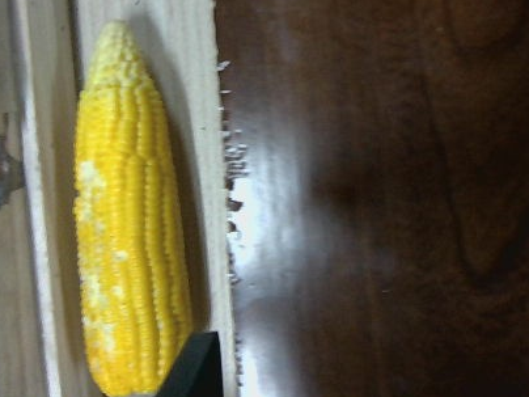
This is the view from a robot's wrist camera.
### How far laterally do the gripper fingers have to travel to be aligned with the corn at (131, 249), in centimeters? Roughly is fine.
12 cm left

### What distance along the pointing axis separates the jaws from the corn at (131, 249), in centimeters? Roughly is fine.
12 cm

